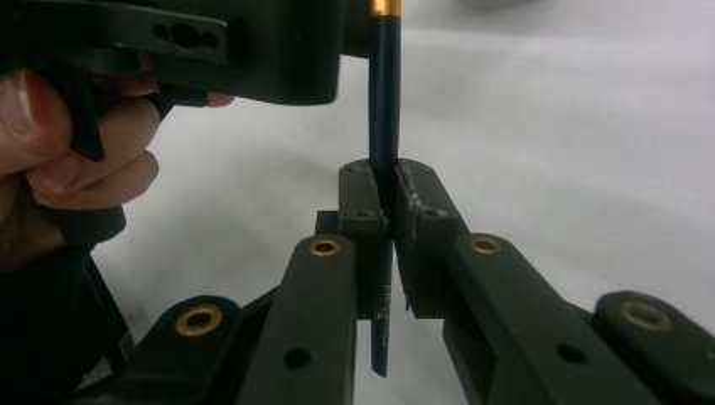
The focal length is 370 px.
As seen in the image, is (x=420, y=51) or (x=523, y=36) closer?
(x=523, y=36)

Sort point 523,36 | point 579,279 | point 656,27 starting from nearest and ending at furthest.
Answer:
point 579,279 < point 656,27 < point 523,36

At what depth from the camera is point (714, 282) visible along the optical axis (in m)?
0.11

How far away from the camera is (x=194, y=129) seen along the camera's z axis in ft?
1.18

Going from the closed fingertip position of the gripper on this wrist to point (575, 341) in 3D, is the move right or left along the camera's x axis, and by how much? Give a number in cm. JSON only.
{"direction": "right", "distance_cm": 2.1}

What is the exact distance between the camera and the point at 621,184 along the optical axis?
13.8 cm

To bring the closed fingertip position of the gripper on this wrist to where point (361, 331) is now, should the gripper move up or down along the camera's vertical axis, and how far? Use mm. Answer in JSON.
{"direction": "down", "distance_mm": 52}

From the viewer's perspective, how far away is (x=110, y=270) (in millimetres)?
315

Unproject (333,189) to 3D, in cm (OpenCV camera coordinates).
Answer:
(-1.4, -0.7, 21.8)

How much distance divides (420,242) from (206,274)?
8.09 inches

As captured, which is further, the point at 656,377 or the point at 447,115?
the point at 447,115

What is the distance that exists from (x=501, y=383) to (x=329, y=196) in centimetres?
17.0

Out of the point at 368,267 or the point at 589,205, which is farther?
the point at 589,205

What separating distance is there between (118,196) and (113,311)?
0.580 feet

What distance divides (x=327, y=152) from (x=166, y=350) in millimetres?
191

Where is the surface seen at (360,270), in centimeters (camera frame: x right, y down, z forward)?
(0.1, 1.5, 8.1)

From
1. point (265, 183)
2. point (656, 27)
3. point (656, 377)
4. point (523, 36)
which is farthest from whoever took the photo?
point (265, 183)

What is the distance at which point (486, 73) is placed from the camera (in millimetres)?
197

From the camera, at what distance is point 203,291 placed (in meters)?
0.24

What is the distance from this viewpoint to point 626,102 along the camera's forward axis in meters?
0.15

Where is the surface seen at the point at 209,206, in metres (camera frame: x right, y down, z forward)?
(-0.112, 0.003, 0.279)

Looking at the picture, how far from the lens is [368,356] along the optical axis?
6.28 inches

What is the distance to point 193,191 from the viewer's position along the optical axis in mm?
303

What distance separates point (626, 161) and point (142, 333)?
29.5 cm

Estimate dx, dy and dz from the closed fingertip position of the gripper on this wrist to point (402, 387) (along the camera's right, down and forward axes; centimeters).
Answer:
(0.9, 6.8, 3.4)

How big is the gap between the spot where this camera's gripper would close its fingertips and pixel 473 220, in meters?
0.07

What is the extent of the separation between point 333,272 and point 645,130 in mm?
146
